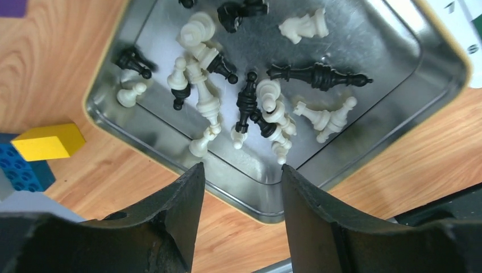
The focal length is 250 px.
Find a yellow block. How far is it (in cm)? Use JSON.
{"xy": [50, 142], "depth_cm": 22.5}
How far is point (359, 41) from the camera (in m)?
0.178
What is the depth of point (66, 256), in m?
0.036
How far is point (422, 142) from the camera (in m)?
0.225
